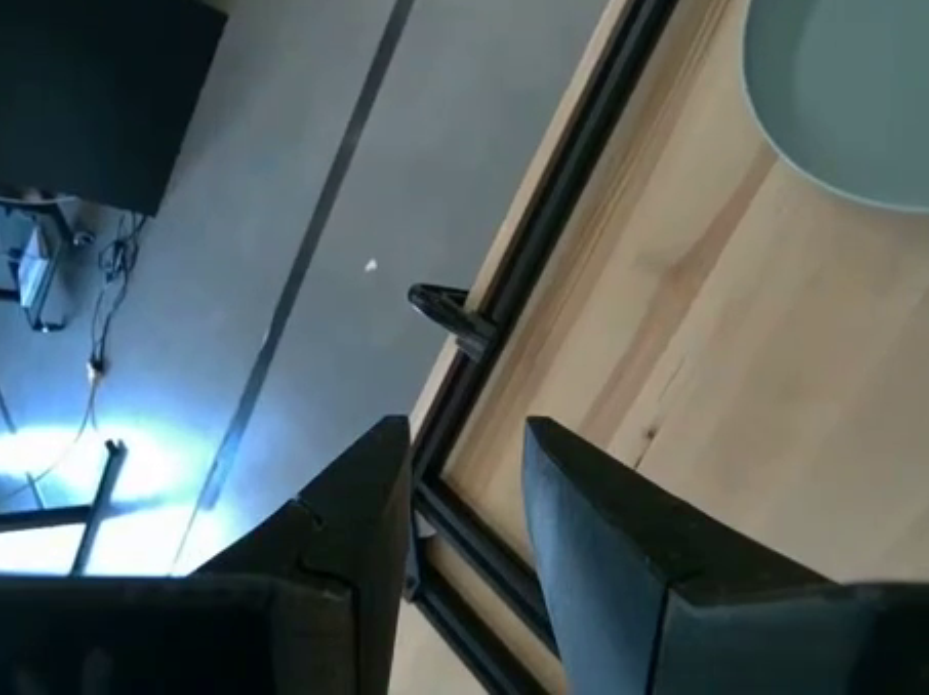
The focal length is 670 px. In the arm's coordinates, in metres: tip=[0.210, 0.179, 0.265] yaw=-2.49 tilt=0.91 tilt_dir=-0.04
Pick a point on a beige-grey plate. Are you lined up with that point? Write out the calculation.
Beige-grey plate: at (905, 48)
Spot straight below the gripper: (862, 445)
Offset right in the image ~ 0.038 m
Offset up in the image ~ 0.180 m
Image right, in the arm's axes = (cos(yaw), sin(yaw)) = (cos(-2.49), sin(-2.49)) = (-0.795, -0.606)
Image up, in the arm's axes = (-sin(yaw), cos(yaw)) = (0.606, -0.795)
Move = offset right * image right + offset up * image up = 0.038 * (-0.795, -0.606) + 0.180 * (0.606, -0.795) = (0.079, -0.166) m
Goal = tip + move = (0.210, 0.179) + (0.079, -0.166) = (0.289, 0.013) m
Length of the move = sqrt(0.079**2 + (-0.166)**2) = 0.184 m
Lined up (within 0.02 m)? 0.184 >= 0.02, so no
